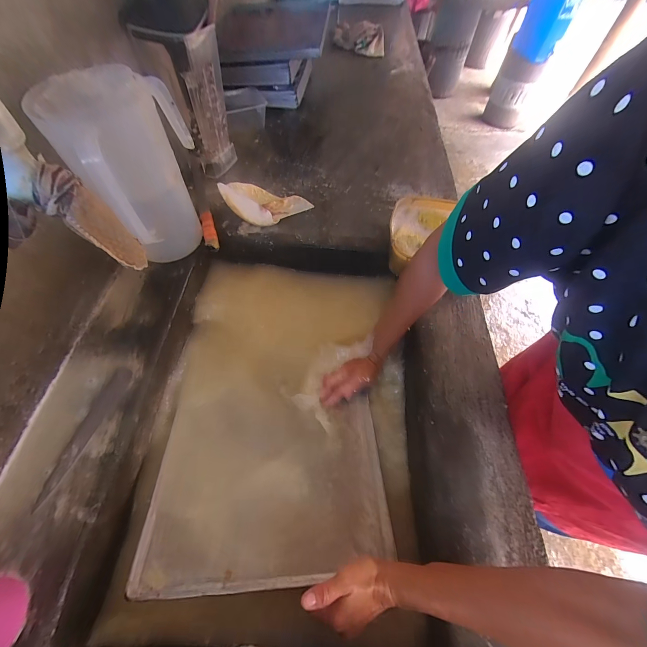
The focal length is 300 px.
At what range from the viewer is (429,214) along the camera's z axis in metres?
0.600

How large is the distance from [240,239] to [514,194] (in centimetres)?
52.4

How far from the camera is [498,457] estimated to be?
416 mm

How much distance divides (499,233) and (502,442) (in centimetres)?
33.0

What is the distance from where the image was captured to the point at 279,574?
0.368 m

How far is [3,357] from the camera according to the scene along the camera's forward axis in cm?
38.7

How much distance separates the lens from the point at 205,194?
706 mm

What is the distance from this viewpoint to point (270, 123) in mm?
882

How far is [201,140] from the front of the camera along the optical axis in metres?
0.663

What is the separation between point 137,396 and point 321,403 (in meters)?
0.290

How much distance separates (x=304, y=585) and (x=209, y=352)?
1.253 feet

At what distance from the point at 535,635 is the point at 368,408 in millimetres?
306

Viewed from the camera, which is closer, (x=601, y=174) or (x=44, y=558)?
(x=601, y=174)

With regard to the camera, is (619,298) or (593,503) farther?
(593,503)

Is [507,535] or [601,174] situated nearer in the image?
[601,174]

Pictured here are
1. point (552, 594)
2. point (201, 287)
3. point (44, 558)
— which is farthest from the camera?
point (201, 287)

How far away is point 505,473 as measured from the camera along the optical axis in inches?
15.93

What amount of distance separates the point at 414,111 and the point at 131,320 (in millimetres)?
1003

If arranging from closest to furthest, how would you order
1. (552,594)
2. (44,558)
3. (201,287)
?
(552,594), (44,558), (201,287)

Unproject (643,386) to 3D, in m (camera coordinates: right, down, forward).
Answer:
(0.209, 0.041, 0.193)

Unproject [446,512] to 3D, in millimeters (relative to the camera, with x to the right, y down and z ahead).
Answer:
(158, 243, 380)

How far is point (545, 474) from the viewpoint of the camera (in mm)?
487

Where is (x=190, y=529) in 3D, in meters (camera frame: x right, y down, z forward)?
(-0.176, 0.274, 0.392)
